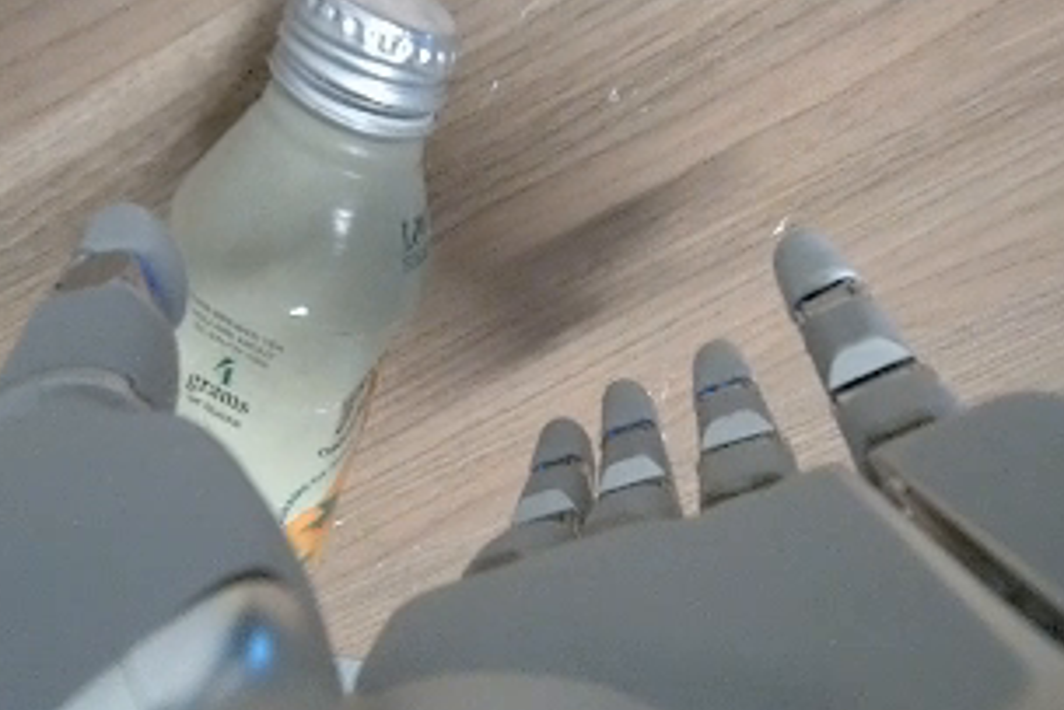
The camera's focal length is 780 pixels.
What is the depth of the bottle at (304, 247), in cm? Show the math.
True size ≈ 5.7 cm
Opposite edges: (176, 197), (417, 291)
Apparent size = √((417 - 176)² + (291 - 197)²) = 259 px
Distance from the camera = focal length × true size / apparent size = 780 × 5.7 / 259 = 17.2 cm
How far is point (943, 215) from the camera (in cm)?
24.7
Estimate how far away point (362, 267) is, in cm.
16.6
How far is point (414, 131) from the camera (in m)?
0.163
